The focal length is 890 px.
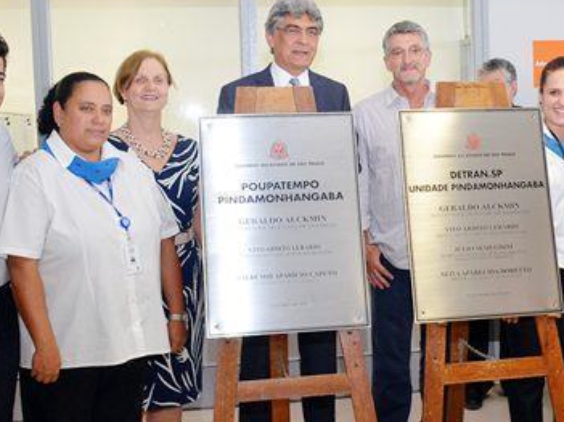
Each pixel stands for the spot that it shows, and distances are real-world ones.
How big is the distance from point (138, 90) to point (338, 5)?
3084 millimetres

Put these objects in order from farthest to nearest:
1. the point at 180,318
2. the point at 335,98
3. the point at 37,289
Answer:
1. the point at 335,98
2. the point at 180,318
3. the point at 37,289

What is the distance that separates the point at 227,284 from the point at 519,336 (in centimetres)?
114

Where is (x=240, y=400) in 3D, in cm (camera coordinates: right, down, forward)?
(-13, 59, 283)

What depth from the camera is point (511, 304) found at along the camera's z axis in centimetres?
287

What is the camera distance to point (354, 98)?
7.25 m

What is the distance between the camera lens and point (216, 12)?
18.8ft

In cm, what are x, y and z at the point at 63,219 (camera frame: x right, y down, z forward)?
(-62, 2, 267)

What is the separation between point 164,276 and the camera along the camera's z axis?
10.1 feet

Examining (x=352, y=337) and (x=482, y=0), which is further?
(x=482, y=0)

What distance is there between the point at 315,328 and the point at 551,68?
131 cm

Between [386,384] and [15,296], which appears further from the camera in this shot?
[386,384]

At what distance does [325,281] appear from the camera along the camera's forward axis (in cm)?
286

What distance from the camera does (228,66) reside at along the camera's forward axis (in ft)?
18.5

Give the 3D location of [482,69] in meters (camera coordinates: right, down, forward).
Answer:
(1.08, -0.76, 4.72)

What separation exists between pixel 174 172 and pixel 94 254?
2.46 feet

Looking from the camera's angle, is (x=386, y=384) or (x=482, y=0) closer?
(x=386, y=384)

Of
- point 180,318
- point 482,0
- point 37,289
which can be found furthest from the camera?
point 482,0

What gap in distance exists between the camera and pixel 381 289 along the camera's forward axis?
3.77m

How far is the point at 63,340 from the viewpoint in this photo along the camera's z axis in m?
2.67

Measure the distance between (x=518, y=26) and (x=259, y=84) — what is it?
87.3 inches

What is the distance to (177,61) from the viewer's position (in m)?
6.21

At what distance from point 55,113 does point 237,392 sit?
1.02 meters
